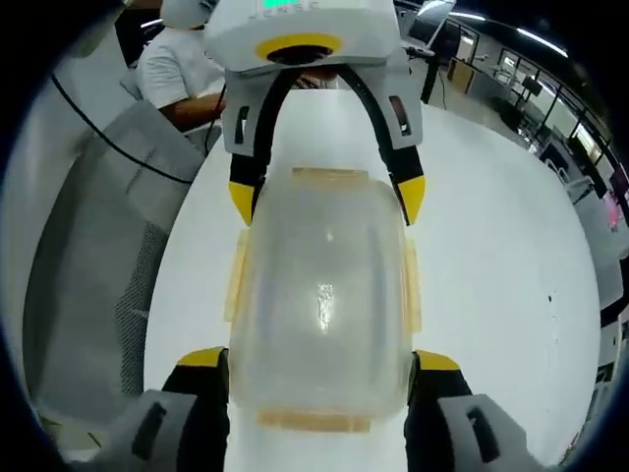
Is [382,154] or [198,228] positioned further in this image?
[198,228]

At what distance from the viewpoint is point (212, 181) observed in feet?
0.86

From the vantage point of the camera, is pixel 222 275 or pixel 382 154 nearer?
pixel 382 154

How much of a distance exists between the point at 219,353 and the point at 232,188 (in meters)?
0.11

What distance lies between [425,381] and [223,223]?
24.2cm

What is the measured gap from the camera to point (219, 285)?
0.20m

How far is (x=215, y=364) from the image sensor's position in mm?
81

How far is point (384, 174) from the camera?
0.26 m

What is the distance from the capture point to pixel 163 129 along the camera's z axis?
8.40 inches

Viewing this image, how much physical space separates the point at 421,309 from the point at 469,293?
0.07 meters

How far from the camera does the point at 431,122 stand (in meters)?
0.34

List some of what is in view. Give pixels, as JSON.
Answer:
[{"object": "side latches", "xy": [236, 275]}]

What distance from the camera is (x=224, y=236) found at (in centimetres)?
22.1

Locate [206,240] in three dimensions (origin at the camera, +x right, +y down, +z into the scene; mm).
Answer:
(-127, -11, 220)

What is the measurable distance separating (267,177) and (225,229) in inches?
3.56

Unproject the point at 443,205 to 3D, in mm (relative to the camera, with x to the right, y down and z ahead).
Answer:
(173, -61, 236)

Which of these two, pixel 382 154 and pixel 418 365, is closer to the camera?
pixel 418 365

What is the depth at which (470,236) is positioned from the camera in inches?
8.46
